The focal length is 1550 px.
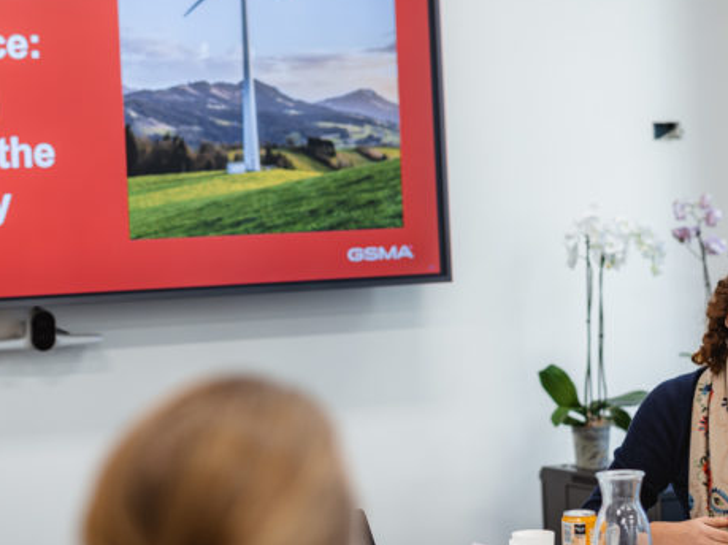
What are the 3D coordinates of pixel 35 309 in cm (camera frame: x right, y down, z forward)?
(-88, 10, 417)

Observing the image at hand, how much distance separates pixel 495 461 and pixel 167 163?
4.45 ft

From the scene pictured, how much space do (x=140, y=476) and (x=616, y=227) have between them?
3.57 meters

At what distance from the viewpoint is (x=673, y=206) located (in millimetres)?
4766

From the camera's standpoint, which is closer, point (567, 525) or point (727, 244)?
point (567, 525)

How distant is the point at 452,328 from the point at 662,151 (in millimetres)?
931

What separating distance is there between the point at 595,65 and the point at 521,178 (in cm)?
45

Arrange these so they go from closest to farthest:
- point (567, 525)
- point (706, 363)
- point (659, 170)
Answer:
point (567, 525) → point (706, 363) → point (659, 170)

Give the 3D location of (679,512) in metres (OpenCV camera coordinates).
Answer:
(0.78, 0.60, 3.84)

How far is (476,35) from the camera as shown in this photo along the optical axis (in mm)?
4676

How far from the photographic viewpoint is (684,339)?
495cm

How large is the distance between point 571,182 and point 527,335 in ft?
1.63

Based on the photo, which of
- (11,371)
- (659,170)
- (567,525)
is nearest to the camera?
(567,525)

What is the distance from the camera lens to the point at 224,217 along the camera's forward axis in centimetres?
430

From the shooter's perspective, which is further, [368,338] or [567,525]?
[368,338]

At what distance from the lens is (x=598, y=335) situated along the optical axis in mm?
4758

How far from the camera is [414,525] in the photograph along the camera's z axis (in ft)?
15.1

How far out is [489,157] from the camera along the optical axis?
15.4 feet

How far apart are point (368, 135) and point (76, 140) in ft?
2.71

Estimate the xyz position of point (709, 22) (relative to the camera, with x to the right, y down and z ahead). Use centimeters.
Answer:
(113, -82, 501)

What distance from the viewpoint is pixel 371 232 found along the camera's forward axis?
174 inches

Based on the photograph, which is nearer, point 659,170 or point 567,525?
point 567,525

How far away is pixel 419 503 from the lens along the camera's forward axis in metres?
4.61
